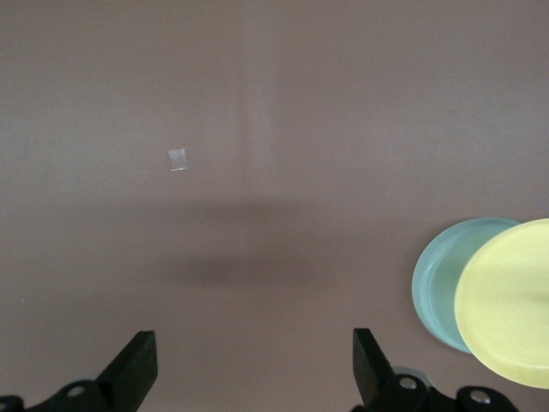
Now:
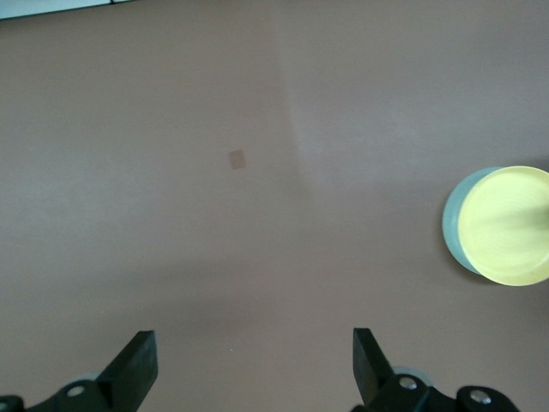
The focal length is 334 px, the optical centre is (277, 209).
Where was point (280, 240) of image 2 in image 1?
[215, 260]
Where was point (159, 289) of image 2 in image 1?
[83, 289]
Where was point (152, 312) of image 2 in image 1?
[74, 311]
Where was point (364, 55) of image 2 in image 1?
[348, 46]
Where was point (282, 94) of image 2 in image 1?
[238, 87]
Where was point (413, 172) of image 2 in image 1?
[387, 206]
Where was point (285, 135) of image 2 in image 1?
[235, 138]
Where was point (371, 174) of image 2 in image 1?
[333, 201]
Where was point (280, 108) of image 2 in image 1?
[233, 104]
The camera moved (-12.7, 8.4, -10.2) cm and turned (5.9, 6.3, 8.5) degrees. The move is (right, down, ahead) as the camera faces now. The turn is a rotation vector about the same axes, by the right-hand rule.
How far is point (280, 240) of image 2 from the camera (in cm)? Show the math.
Match in image 1: (215, 260)
Lens distortion: small
With the camera's turn undone = (215, 260) rotated by (-5.9, -6.3, -8.5) degrees = (186, 310)
Shift in x = 186 - 280 = -94 px
Pixels from centre = 186 - 277 = -91 px
Depth = (focal length * move right - pixels from centre * move ahead) / shift = (334 * (-12.7) - (-91) * (-10.2)) / (-94) = (-4241.8 - 928.2) / (-94) = -5170 / (-94) = 55.0 cm
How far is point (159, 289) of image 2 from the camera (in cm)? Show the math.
Match in image 1: (83, 289)
Lens distortion: small
With the camera's turn undone = (83, 289) rotated by (-5.9, -6.3, -8.5) degrees = (41, 368)
Shift in x = 41 - 159 = -118 px
Pixels from centre = 41 - 277 = -236 px
Depth = (focal length * move right - pixels from centre * move ahead) / shift = (334 * (-12.7) - (-236) * (-10.2)) / (-118) = (-4241.8 - 2407.2) / (-118) = -6649 / (-118) = 56.3 cm
